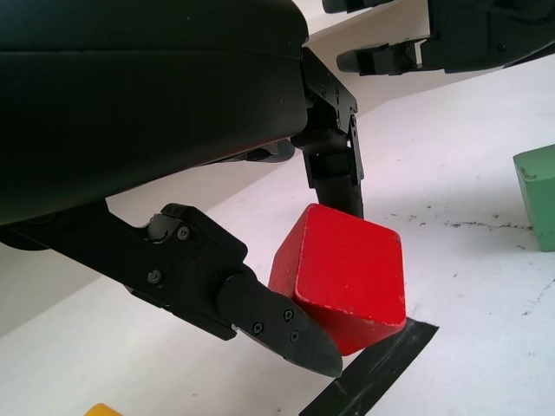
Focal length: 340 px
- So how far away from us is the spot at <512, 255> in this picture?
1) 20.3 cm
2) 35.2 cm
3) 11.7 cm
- 1)
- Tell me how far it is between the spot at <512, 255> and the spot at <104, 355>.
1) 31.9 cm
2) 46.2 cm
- 1)
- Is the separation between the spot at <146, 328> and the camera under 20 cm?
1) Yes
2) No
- 2)
